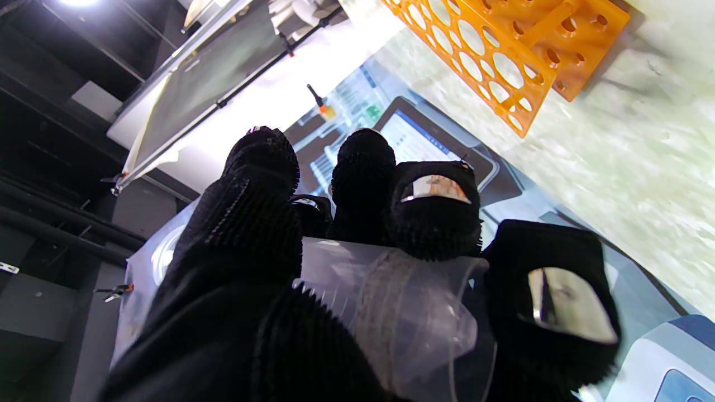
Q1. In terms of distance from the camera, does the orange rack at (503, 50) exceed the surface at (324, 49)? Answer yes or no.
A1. no

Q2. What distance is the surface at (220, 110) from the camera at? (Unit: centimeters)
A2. 146.0 cm

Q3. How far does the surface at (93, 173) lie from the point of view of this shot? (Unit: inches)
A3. 117.7 in

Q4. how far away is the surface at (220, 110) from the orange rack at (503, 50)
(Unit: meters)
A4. 1.506 m

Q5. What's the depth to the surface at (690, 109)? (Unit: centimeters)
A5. 16.7 cm

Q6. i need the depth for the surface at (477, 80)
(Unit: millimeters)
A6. 257 mm

